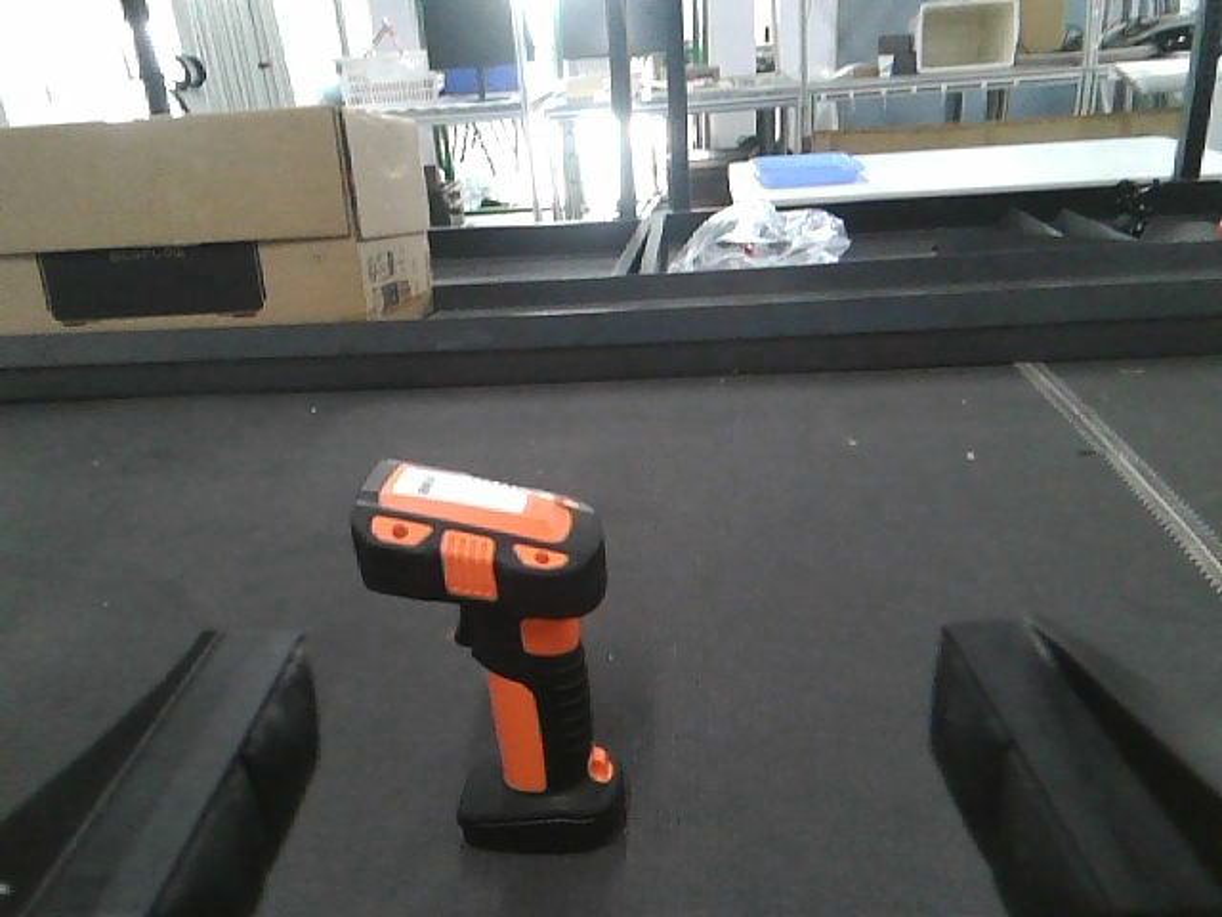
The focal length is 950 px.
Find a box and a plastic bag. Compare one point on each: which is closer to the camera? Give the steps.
Box: pixel (252, 218), depth ≈ 101.0 cm
Plastic bag: pixel (753, 234), depth ≈ 168.2 cm
Comparison: 101.0 < 168.2
Closer to the camera: box
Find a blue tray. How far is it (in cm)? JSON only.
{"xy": [804, 170], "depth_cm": 231.5}
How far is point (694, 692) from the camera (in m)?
0.543
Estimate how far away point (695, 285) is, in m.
1.214
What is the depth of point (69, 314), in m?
1.067
